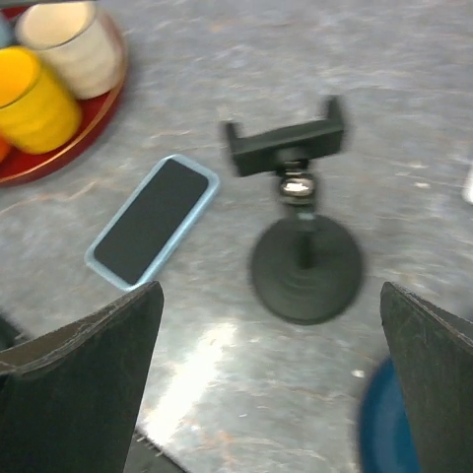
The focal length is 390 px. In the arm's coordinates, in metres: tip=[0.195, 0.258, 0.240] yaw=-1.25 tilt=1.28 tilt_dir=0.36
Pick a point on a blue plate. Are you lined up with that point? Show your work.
Blue plate: pixel (387, 448)
Where the gripper would land if it went straight down: (302, 357)
Gap right in the image ≈ 0.066 m
Gap up in the image ≈ -0.074 m
Image right, in the arm's axes = (cos(yaw), sin(yaw)) = (cos(-1.25), sin(-1.25)) = (0.315, -0.949)
Image up, in the arm's axes = (-sin(yaw), cos(yaw)) = (0.949, 0.315)
Move = gap right × image right + gap up × image up = 0.066 × (0.315, -0.949) + (-0.074) × (0.949, 0.315) = (-0.049, -0.086) m
Target = tip + move = (0.195, 0.258) + (-0.049, -0.086) = (0.146, 0.172) m
Distance to move = √((-0.049)² + (-0.086)²) = 0.099 m
Lined up (within 0.02 m)? 0.099 ≥ 0.02, so no
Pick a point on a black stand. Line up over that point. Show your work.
Black stand: pixel (306, 260)
Where the gripper would land if it went straight down: (302, 357)
Gap right in the image ≈ 0.009 m
Gap up in the image ≈ 0.080 m
Image right, in the arm's axes = (cos(yaw), sin(yaw)) = (cos(-1.25), sin(-1.25)) = (0.315, -0.949)
Image up, in the arm's axes = (-sin(yaw), cos(yaw)) = (0.949, 0.315)
Move = gap right × image right + gap up × image up = 0.009 × (0.315, -0.949) + 0.080 × (0.949, 0.315) = (0.079, 0.017) m
Target = tip + move = (0.195, 0.258) + (0.079, 0.017) = (0.274, 0.275) m
Distance to move = √(0.079² + 0.017²) = 0.081 m
Lined up before the move (within 0.02 m)? 0.081 ≥ 0.02, so no
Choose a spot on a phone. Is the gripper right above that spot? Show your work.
Phone: pixel (157, 216)
Where the gripper would land if it went straight down: (302, 357)
Gap right in the image ≈ -0.149 m
Gap up in the image ≈ 0.145 m
Image right, in the arm's axes = (cos(yaw), sin(yaw)) = (cos(-1.25), sin(-1.25)) = (0.315, -0.949)
Image up, in the arm's axes = (-sin(yaw), cos(yaw)) = (0.949, 0.315)
Move = gap right × image right + gap up × image up = -0.149 × (0.315, -0.949) + 0.145 × (0.949, 0.315) = (0.091, 0.187) m
Target = tip + move = (0.195, 0.258) + (0.091, 0.187) = (0.286, 0.445) m
Distance to move = √(0.091² + 0.187²) = 0.208 m
Lined up (within 0.02 m)? 0.208 ≥ 0.02, so no
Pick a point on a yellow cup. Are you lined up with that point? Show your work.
Yellow cup: pixel (15, 94)
Where the gripper would land if it went straight down: (302, 357)
Gap right in the image ≈ -0.310 m
Gap up in the image ≈ 0.280 m
Image right, in the arm's axes = (cos(yaw), sin(yaw)) = (cos(-1.25), sin(-1.25)) = (0.315, -0.949)
Image up, in the arm's axes = (-sin(yaw), cos(yaw)) = (0.949, 0.315)
Move = gap right × image right + gap up × image up = -0.310 × (0.315, -0.949) + 0.280 × (0.949, 0.315) = (0.168, 0.382) m
Target = tip + move = (0.195, 0.258) + (0.168, 0.382) = (0.363, 0.640) m
Distance to move = √(0.168² + 0.382²) = 0.417 m
Lined up (within 0.02 m)? 0.417 ≥ 0.02, so no
